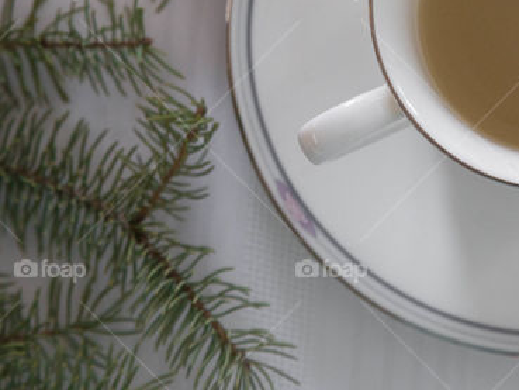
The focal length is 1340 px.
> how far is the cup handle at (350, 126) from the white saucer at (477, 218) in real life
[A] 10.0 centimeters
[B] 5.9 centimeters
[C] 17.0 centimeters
B
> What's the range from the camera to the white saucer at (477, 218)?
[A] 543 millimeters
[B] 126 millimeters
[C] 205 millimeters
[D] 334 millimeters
D
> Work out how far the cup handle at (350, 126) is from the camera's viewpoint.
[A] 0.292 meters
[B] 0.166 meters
A
